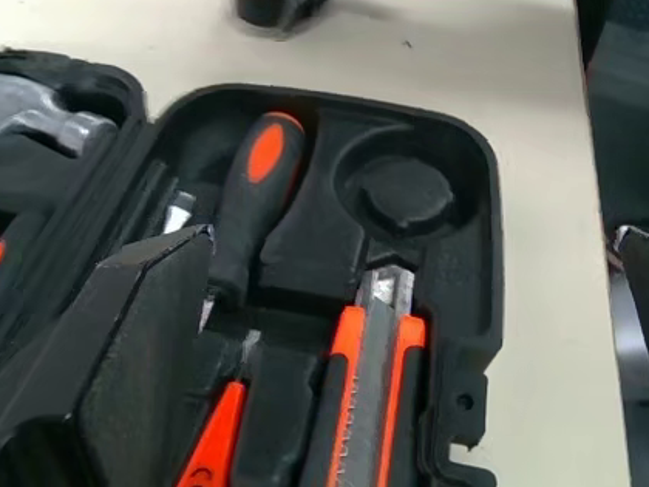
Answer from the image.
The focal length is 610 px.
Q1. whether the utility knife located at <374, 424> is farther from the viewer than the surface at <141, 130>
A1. No

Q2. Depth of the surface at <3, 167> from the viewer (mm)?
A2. 245 millimetres

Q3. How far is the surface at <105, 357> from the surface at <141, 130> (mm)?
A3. 201 millimetres

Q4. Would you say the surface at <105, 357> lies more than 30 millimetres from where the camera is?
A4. Yes

